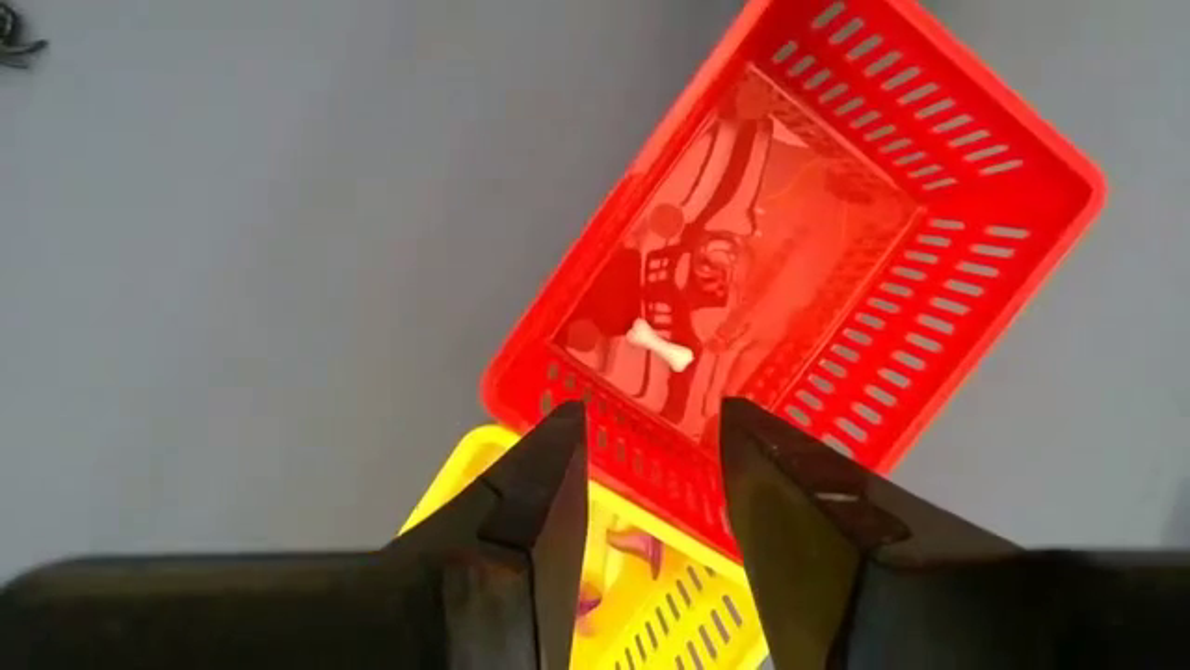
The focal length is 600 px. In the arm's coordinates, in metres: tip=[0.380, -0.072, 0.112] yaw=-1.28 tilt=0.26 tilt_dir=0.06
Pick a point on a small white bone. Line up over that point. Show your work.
Small white bone: at (659, 345)
Where the gripper would land: (602, 352)
Offset right in the picture ≈ 0.020 m
Offset up in the picture ≈ 0.003 m
Picture right, in the arm's axes = (cos(yaw), sin(yaw)) = (cos(-1.28), sin(-1.28)) = (0.287, -0.958)
Picture up, in the arm's axes = (-sin(yaw), cos(yaw)) = (0.958, 0.287)
Move = offset right × picture right + offset up × picture up = 0.020 × (0.287, -0.958) + 0.003 × (0.958, 0.287) = (0.009, -0.018) m
Target = tip + move = (0.380, -0.072) + (0.009, -0.018) = (0.389, -0.090) m
Length of the move = √(0.009² + (-0.018)²) = 0.02012 m
Lined up to begin with (within 0.02 m)? 0.02012 ≥ 0.02, so no
